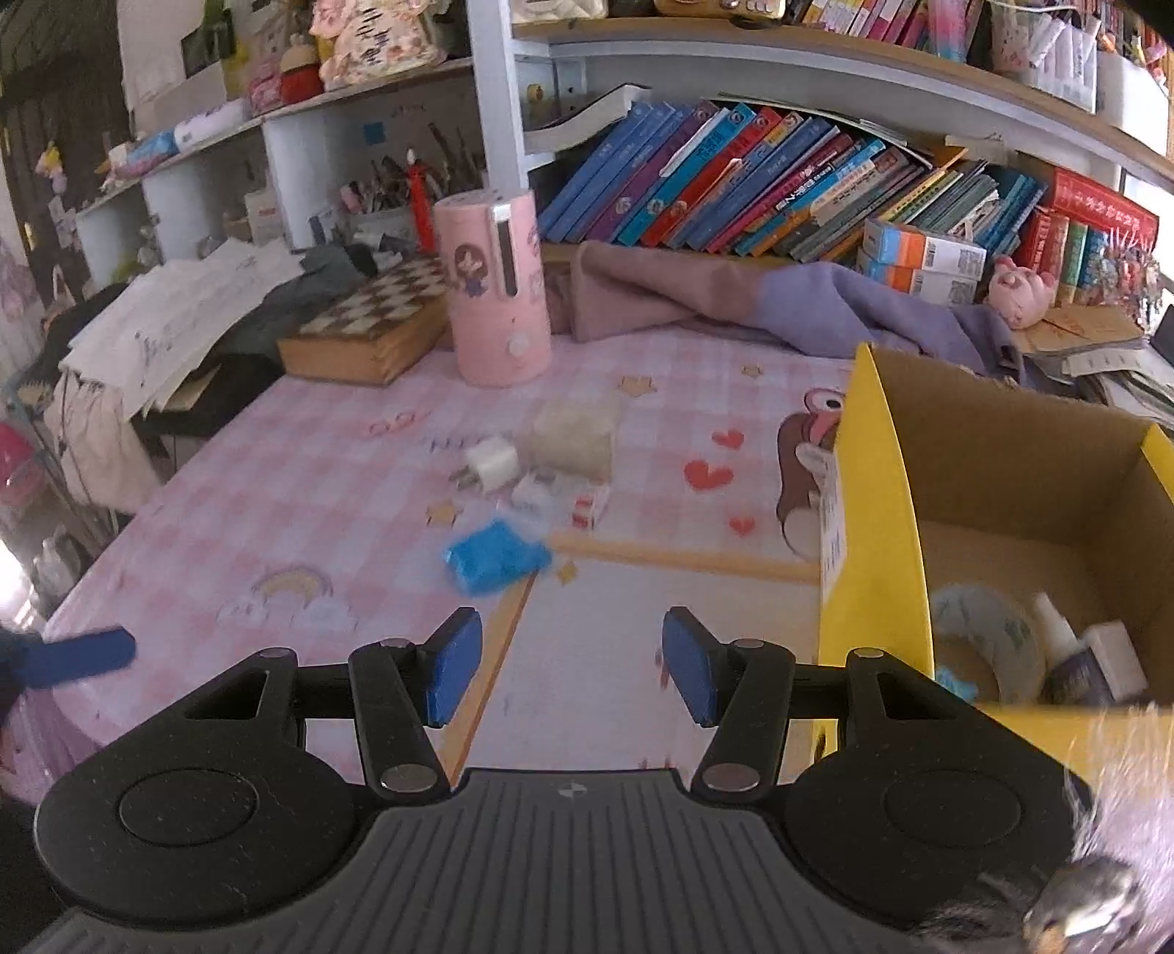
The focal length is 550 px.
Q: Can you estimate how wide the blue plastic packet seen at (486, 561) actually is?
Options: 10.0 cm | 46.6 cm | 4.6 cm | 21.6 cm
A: 4.6 cm
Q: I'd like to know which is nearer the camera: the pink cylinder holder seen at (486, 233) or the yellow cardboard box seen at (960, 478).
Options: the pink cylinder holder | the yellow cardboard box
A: the yellow cardboard box
